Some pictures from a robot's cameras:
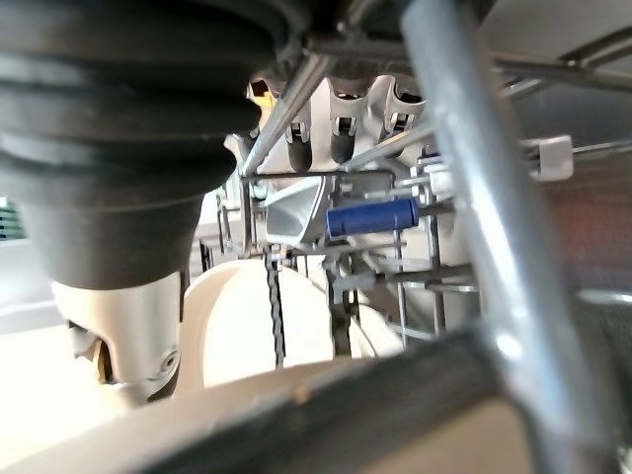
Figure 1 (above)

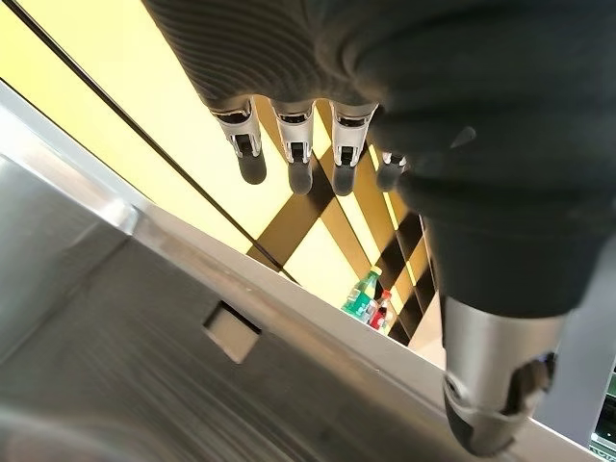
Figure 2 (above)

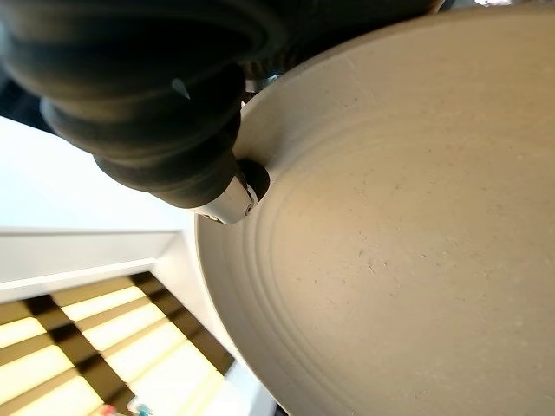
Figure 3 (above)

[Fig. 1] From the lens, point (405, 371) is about 5.4 centimetres away.
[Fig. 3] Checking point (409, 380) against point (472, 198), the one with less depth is point (472, 198).
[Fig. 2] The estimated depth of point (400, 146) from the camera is 6.1 centimetres.
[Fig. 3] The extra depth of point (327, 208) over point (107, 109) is 8.4 centimetres.
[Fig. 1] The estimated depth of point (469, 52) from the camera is 5.3 centimetres.
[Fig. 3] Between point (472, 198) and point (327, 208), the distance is 5.6 centimetres.
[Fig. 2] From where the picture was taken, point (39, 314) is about 23.7 centimetres away.
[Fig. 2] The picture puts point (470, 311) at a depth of 6.4 centimetres.
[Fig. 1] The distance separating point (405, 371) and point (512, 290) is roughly 2.1 centimetres.
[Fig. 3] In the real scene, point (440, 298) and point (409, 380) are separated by 4.8 centimetres, point to point.
